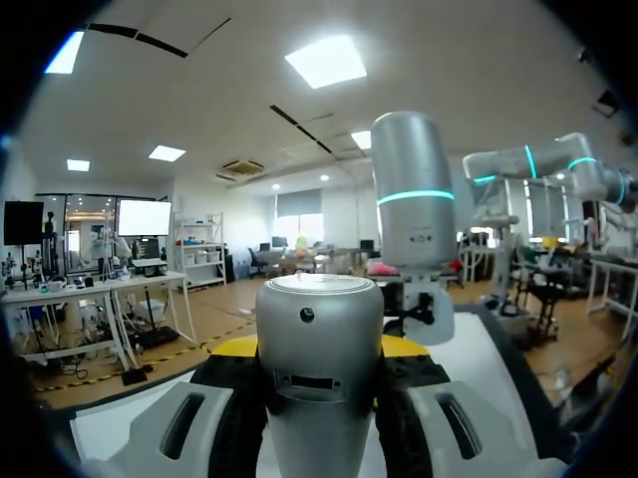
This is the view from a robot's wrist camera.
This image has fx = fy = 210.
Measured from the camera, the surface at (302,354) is 7cm away.
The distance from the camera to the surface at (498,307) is 152cm.
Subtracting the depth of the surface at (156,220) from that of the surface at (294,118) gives 76cm.
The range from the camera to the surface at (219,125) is 231cm.
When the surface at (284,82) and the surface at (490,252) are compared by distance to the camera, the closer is the surface at (284,82).
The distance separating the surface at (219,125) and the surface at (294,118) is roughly 105cm.
